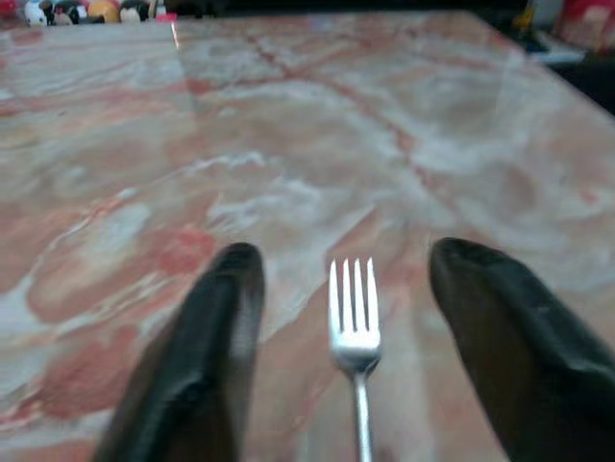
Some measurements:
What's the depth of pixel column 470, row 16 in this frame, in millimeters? It's 696 millimeters away.
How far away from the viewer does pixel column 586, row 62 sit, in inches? Approximately 36.6 inches.
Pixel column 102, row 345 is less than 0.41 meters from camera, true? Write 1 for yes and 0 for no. 1
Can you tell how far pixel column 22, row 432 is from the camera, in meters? Close to 0.159 meters.
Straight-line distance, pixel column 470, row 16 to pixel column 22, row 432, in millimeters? Around 818 millimeters.
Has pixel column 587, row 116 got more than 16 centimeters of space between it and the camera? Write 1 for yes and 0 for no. 1
